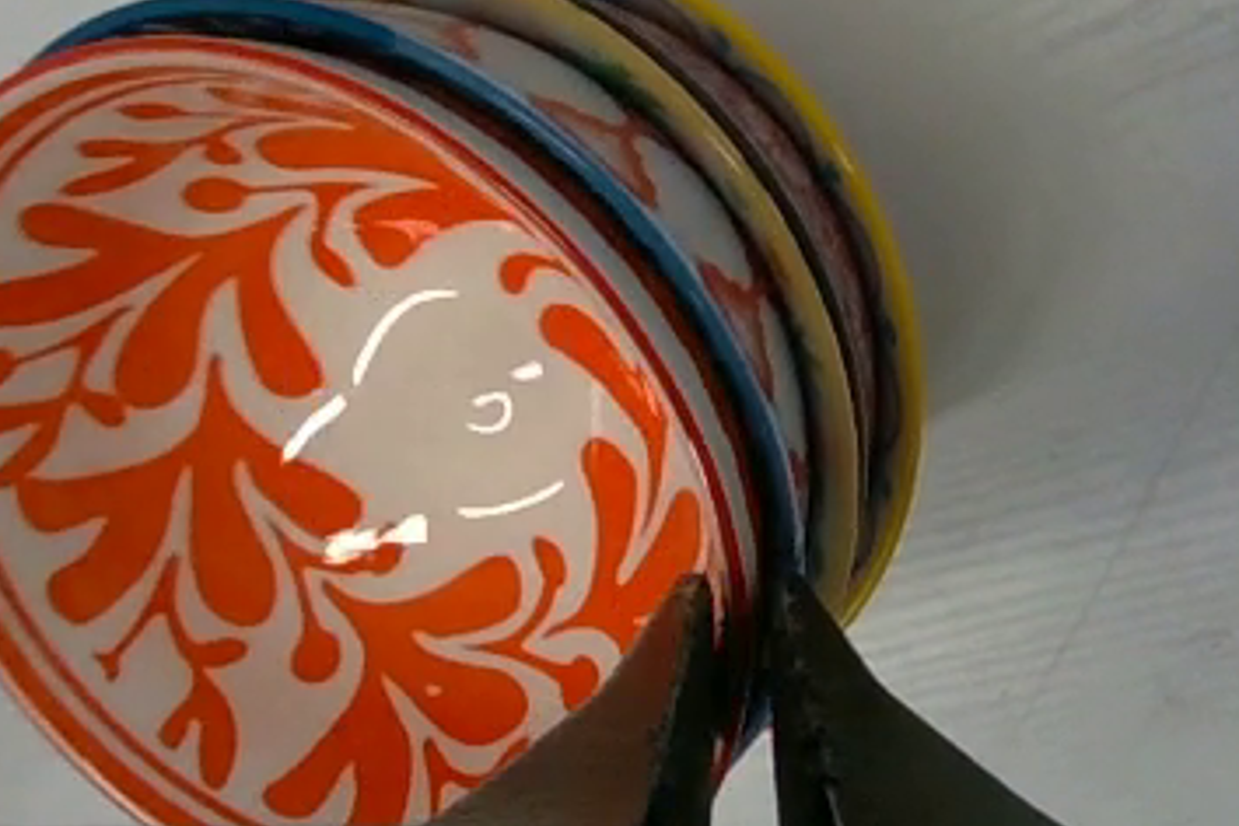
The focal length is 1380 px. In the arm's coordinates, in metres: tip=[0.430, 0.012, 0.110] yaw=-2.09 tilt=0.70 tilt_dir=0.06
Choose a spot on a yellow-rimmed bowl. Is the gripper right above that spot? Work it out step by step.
Yellow-rimmed bowl: at (894, 351)
Going straight down, the gripper lands at: (746, 575)
Offset right in the picture: about 0.001 m
Offset up in the picture: about 0.014 m
Picture right, in the arm's axes = (cos(yaw), sin(yaw)) = (cos(-2.09), sin(-2.09)) = (-0.496, -0.868)
Picture up, in the arm's axes = (-sin(yaw), cos(yaw)) = (0.868, -0.496)
Move = offset right * picture right + offset up * picture up = 0.001 * (-0.496, -0.868) + 0.014 * (0.868, -0.496) = (0.012, -0.008) m
Target = tip + move = (0.430, 0.012) + (0.012, -0.008) = (0.442, 0.004) m
Length of the move = sqrt(0.012^2 + (-0.008)^2) = 0.014 m
Lined up (within 0.02 m)? 0.014 < 0.02, so yes
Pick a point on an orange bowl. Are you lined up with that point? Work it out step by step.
Orange bowl: at (316, 425)
Going straight down, the gripper lands at: (746, 575)
Offset right in the picture: about -0.076 m
Offset up in the picture: about 0.000 m
Picture right, in the arm's axes = (cos(yaw), sin(yaw)) = (cos(-2.09), sin(-2.09)) = (-0.496, -0.868)
Picture up, in the arm's axes = (-sin(yaw), cos(yaw)) = (0.868, -0.496)
Move = offset right * picture right + offset up * picture up = -0.076 * (-0.496, -0.868) + 0.000 * (0.868, -0.496) = (0.038, 0.066) m
Target = tip + move = (0.430, 0.012) + (0.038, 0.066) = (0.468, 0.078) m
Length of the move = sqrt(0.038^2 + 0.066^2) = 0.076 m
Lined up (within 0.02 m)? 0.076 >= 0.02, so no
